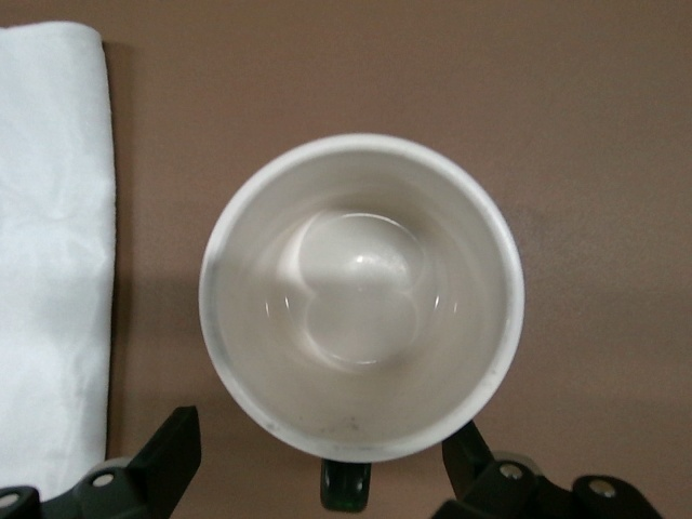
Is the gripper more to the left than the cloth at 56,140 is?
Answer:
No.
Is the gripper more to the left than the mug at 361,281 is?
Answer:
Yes.
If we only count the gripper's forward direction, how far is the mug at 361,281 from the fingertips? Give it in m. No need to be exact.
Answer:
0.04 m.
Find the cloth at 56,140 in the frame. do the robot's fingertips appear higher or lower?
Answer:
Lower.
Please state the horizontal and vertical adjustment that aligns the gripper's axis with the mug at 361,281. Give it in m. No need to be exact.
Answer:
Right 0.02 m, up 0.05 m.
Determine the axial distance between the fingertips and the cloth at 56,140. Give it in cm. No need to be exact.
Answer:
6 cm.
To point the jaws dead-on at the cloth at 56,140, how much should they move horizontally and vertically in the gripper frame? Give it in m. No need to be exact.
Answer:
Left 0.14 m, up 0.12 m.
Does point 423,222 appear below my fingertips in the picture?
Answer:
No.
